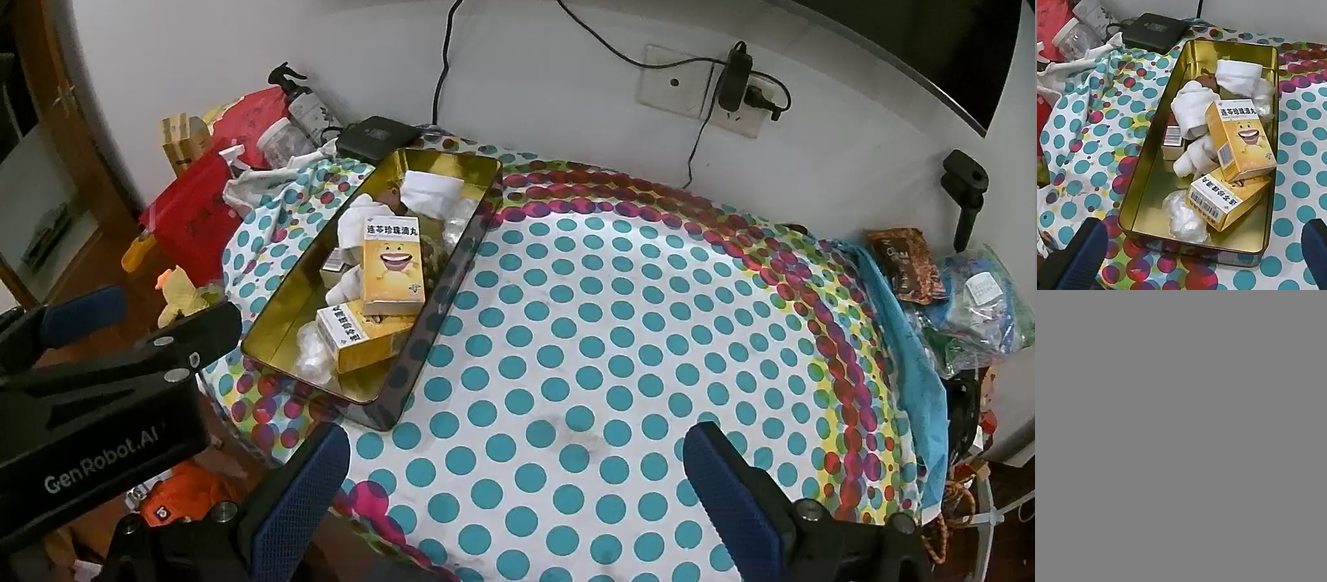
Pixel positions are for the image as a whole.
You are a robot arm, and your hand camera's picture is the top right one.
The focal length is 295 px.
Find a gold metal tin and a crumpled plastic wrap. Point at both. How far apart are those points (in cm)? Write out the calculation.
Gold metal tin: at (1140, 176), depth ≈ 34.6 cm
Crumpled plastic wrap: at (1185, 217), depth ≈ 30.2 cm
Offset across the image ≈ 6.7 cm
Depth offset = 34.6 - 30.2 = 4.4 cm
Straight-line distance = sqrt(offset across the image^2 + depth offset^2) = sqrt(6.7^2 + 4.4^2) = 8.0 cm
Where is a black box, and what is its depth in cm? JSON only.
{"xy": [1156, 29], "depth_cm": 55.9}
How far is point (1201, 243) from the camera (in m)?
0.30
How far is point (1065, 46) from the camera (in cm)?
51.8
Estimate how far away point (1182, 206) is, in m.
0.31
